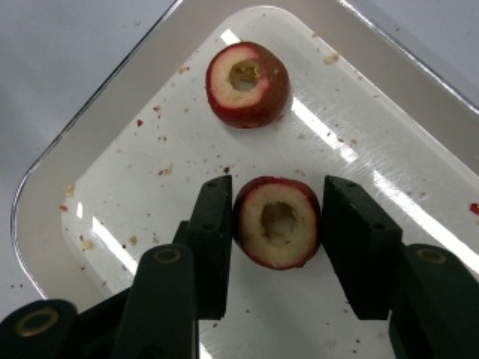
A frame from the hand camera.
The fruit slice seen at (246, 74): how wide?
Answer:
1.1 in
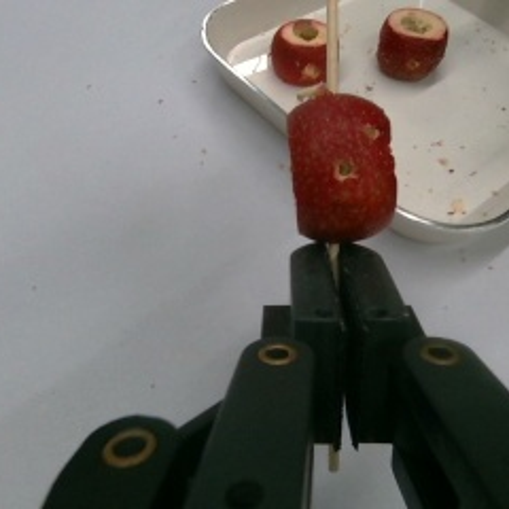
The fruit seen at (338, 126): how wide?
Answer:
0.8 in
